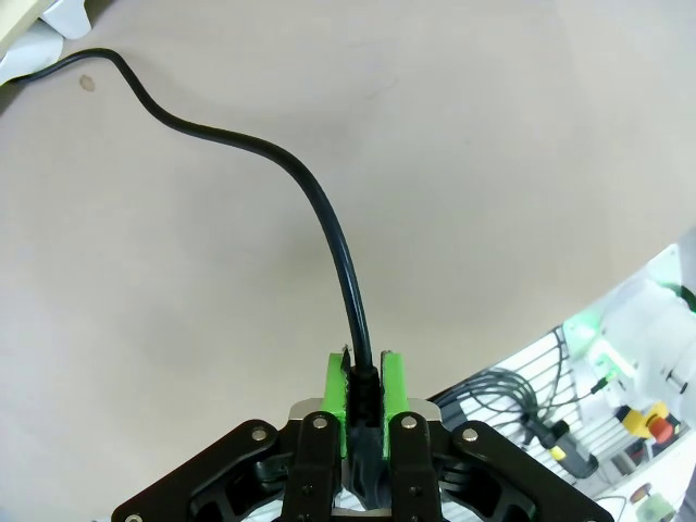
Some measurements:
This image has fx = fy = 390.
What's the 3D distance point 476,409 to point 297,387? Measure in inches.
about 12.3 inches
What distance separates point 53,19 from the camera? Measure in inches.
about 6.5 inches
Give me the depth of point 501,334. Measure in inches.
about 12.1 inches
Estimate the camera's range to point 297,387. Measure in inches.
about 12.2 inches
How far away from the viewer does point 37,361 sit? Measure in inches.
about 11.3 inches
